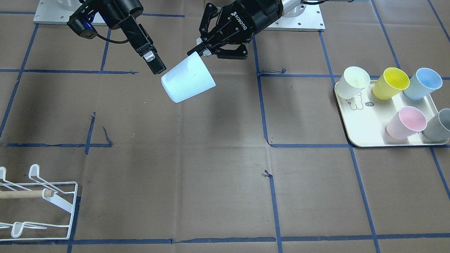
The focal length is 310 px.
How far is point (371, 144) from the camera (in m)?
0.873
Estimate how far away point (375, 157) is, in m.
0.864
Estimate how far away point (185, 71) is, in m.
0.562
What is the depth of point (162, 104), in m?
0.912
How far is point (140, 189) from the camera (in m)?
0.787
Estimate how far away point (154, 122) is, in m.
0.882
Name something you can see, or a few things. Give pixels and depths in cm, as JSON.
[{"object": "white wire cup rack", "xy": [38, 209], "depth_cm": 75.0}]
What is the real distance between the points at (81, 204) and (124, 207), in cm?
10.7
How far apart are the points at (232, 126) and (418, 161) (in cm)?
52.6
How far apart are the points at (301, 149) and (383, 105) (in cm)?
30.9
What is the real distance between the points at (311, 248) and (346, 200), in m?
0.158
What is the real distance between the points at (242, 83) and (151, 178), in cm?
39.2
